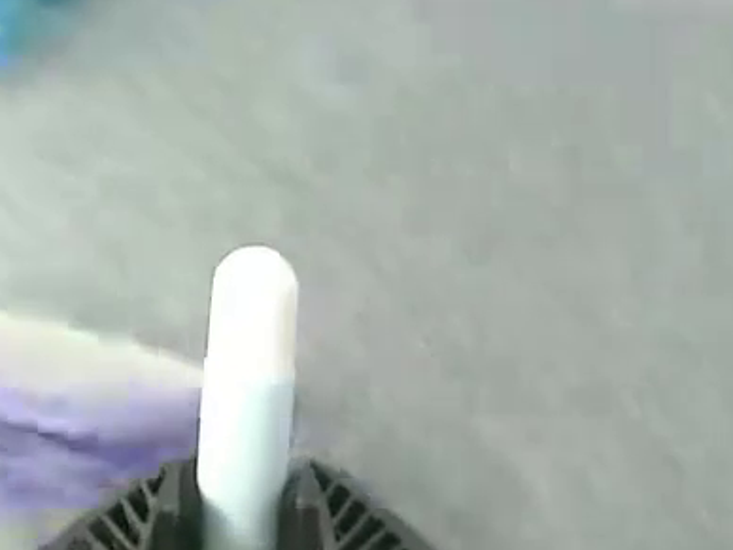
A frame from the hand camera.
which is deeper point <526, 222> or point <274, 127>
Answer in a sentence.
Given point <526, 222> and point <274, 127>, the farther one from the lens is point <274, 127>.
Along the viewing direction, how far away is point <220, 206>? Round it. Answer in a sentence.
The distance between the camera and point <220, 206> comes out to 41cm.
Give the depth of point <129, 290> relative to the camera. Round it. Answer in a sentence.
Looking through the camera, point <129, 290> is about 38cm away.
Okay, point <195, 271> versus point <478, 44>: which one's closer to the camera? Answer in a sentence.
In the depth comparison of point <195, 271> and point <478, 44>, the closer one is point <195, 271>.
Based on this photo, what's the distance between point <129, 290> and point <274, 127>? Round it. Answer in a sentence.
The distance separating point <129, 290> and point <274, 127> is roughly 12cm.
Is point <512, 248> more than 20cm from where the picture was taken?
Yes
need distance point <195, 271> to point <526, 222>
Round it. Answer in a sentence.
Going straight from point <195, 271> to point <526, 222> covers 15cm.
